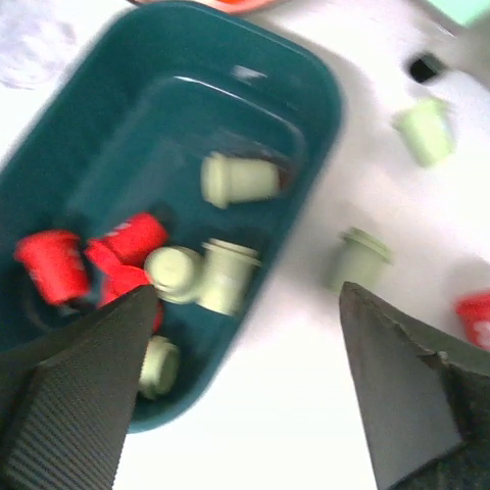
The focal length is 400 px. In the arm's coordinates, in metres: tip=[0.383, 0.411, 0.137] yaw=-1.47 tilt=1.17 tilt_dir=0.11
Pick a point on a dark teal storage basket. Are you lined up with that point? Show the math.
Dark teal storage basket: pixel (182, 82)
Spot straight below the gripper: (239, 316)
Gap right in the picture: about -0.047 m
Gap up in the picture: about 0.184 m
Picture right, in the arm's axes = (cos(yaw), sin(yaw)) = (cos(-1.47), sin(-1.47)) = (0.101, -0.995)
Picture up, in the arm's axes = (-sin(yaw), cos(yaw)) = (0.995, 0.101)
Move = gap right * picture right + gap up * picture up = -0.047 * (0.101, -0.995) + 0.184 * (0.995, 0.101) = (0.178, 0.065) m
Target = tip + move = (0.383, 0.411) + (0.178, 0.065) = (0.561, 0.476) m
Length of the move = sqrt(0.178^2 + 0.065^2) = 0.189 m
Lined up (within 0.02 m)? 0.189 >= 0.02, so no
